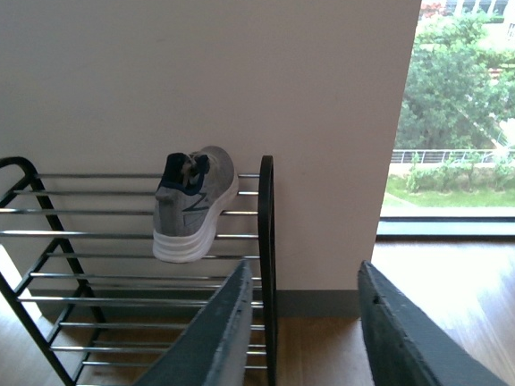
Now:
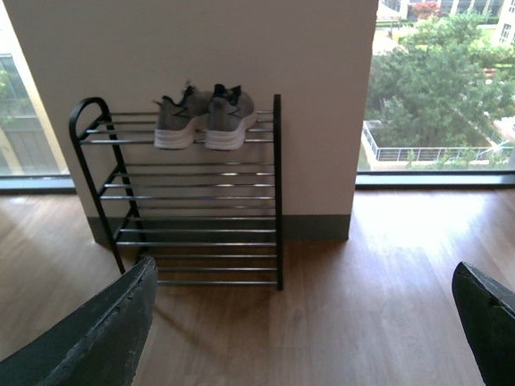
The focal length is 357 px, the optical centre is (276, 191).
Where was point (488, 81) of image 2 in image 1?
[494, 82]
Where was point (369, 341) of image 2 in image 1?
hidden
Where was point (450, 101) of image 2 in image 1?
[455, 102]
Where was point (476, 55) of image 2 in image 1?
[481, 56]
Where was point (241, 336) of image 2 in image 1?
hidden
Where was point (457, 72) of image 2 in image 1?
[464, 73]
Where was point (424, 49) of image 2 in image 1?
[429, 49]
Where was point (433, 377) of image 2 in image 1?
hidden
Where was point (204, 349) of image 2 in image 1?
hidden
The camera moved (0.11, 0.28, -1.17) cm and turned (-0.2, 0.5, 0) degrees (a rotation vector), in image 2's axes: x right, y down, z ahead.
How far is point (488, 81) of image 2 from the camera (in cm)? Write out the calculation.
Match in image 1: (494, 82)
Lens distortion: small
With the camera's turn undone = (494, 82) rotated by (0.2, -0.5, 0) degrees = (490, 81)
Shift in x = 490 − 488 = 2 px, too small to triangulate
Depth ≈ 136.2 cm
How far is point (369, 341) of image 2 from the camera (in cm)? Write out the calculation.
Match in image 1: hidden, so can't triangulate
Depth ≈ 92.2 cm
